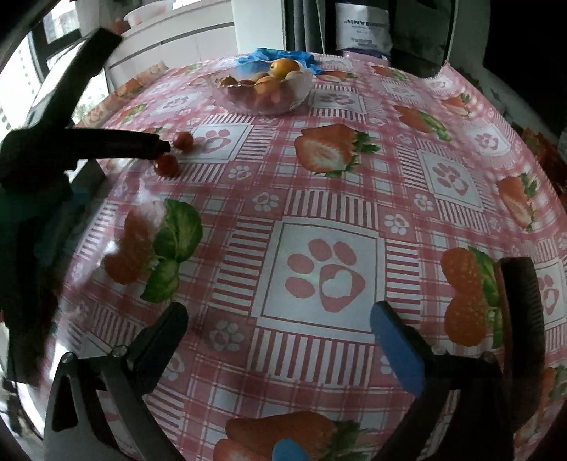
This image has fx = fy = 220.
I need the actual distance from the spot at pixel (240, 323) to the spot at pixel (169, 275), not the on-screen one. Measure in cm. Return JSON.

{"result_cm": 5.8}

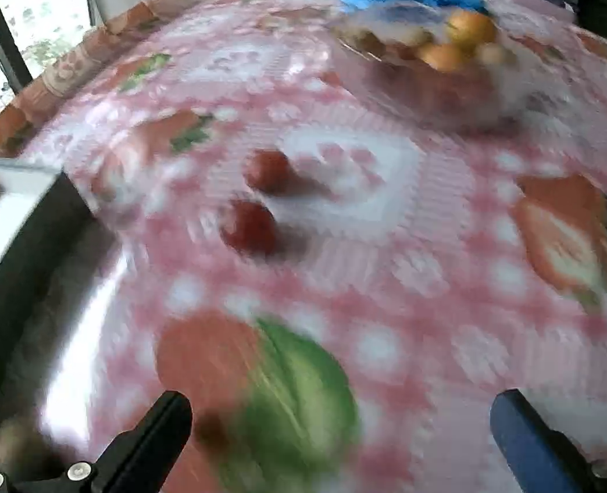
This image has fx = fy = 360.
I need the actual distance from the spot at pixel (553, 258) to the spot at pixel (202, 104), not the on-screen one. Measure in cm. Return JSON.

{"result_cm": 23.7}

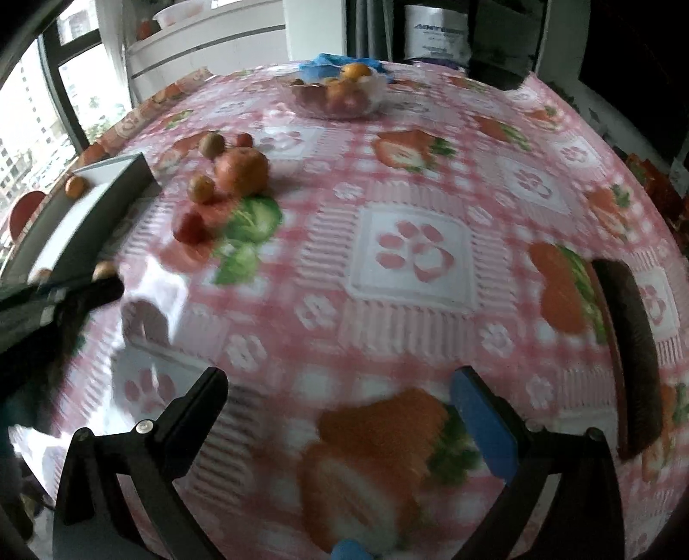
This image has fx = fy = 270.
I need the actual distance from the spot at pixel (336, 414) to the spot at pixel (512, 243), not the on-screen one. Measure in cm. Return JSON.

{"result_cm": 15.8}

